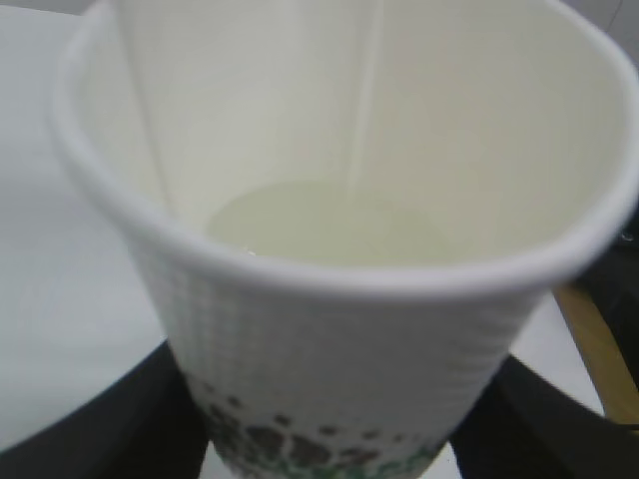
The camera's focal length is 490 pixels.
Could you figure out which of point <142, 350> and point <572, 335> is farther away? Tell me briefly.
Checking point <142, 350> against point <572, 335>, the farther from the camera turns out to be point <572, 335>.

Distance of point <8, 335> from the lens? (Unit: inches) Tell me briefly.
Looking through the camera, point <8, 335> is about 8.8 in away.

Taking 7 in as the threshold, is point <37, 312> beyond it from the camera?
Yes.

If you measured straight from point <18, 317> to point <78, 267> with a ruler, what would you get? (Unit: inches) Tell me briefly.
The distance of point <18, 317> from point <78, 267> is about 1.4 in.

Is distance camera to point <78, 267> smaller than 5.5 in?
No.

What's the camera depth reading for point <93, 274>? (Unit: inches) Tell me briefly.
The depth of point <93, 274> is 10.0 in.

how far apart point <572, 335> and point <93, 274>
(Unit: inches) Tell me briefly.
The distance of point <572, 335> from point <93, 274> is about 9.9 in.

